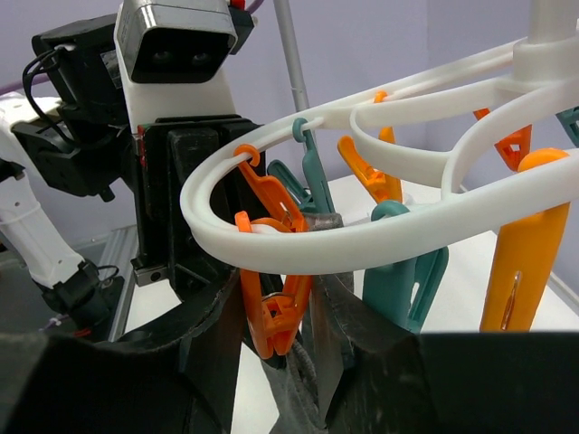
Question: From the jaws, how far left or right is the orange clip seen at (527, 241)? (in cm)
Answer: 7.3 right

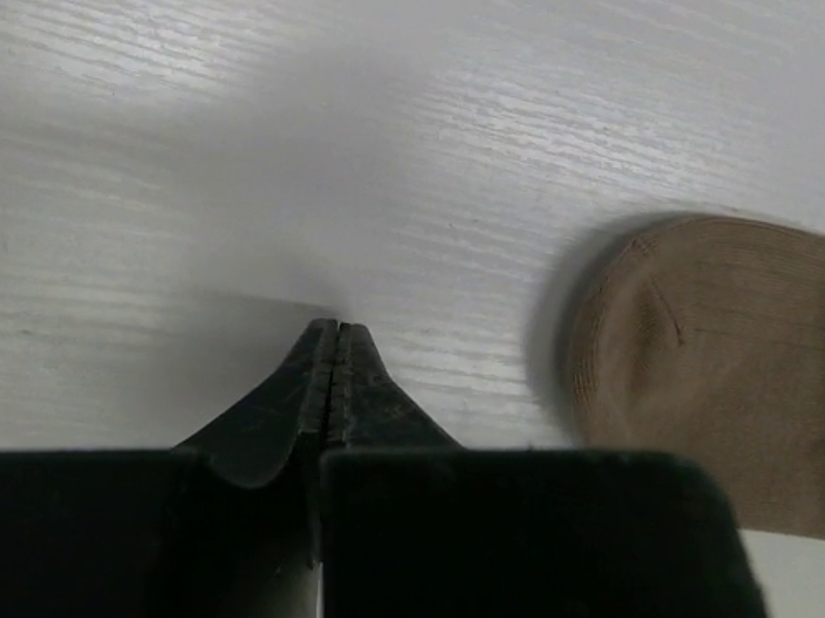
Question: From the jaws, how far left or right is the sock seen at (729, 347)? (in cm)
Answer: 9.8 right

